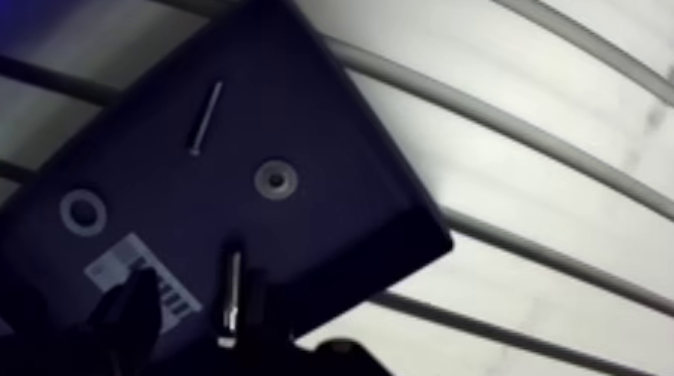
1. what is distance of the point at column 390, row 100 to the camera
23.1 cm
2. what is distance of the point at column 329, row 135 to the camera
23.1 cm
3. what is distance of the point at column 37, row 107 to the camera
22.4 cm
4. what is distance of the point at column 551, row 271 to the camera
26.9 cm
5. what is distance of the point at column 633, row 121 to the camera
23.8 cm
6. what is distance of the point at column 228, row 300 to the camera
25.0 cm
